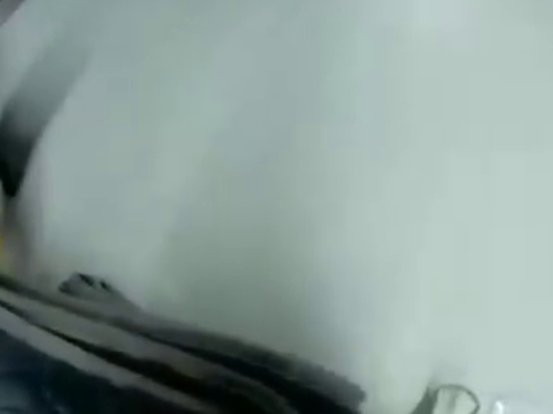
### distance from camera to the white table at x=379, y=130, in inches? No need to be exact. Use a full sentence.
From where the picture was taken, the white table at x=379, y=130 is about 7 in away.

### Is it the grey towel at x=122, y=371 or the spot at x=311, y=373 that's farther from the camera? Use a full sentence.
Of the pair the grey towel at x=122, y=371 and the spot at x=311, y=373, the one farther out is the spot at x=311, y=373.

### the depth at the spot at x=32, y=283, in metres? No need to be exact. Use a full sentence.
The spot at x=32, y=283 lies at roughly 0.16 m from the camera.

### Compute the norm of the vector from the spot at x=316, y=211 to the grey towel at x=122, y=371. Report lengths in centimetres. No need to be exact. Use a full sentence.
The spot at x=316, y=211 and the grey towel at x=122, y=371 sit about 11 cm from each other.

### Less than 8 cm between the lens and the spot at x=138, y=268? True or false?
false

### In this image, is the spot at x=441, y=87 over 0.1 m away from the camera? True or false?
true

